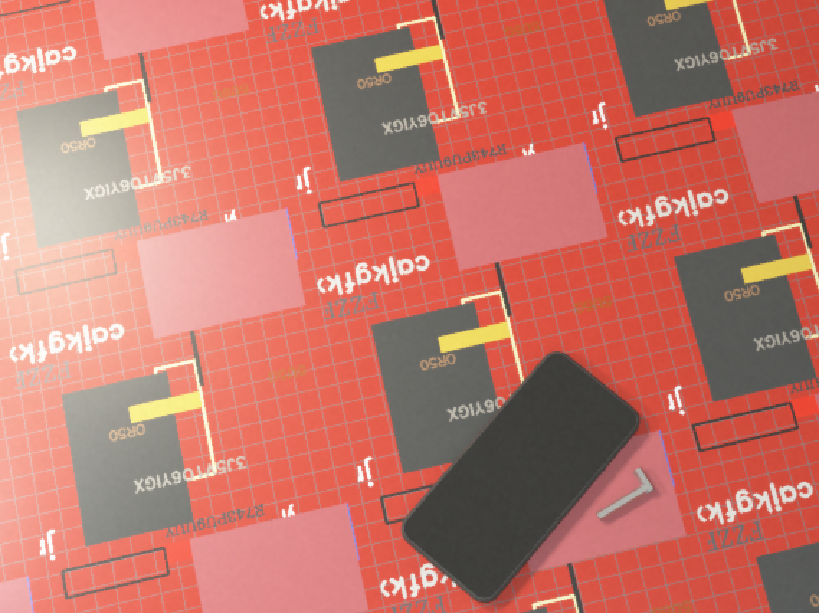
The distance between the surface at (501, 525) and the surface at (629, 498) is 7.5 cm.
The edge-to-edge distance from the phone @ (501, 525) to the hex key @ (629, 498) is 1.2 cm.
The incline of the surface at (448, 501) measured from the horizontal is 0 deg.
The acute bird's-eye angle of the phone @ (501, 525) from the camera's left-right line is 49 deg.
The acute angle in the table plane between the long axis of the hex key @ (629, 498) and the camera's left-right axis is 30 deg.
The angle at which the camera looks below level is 72 deg.
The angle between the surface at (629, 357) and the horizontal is 0 deg.
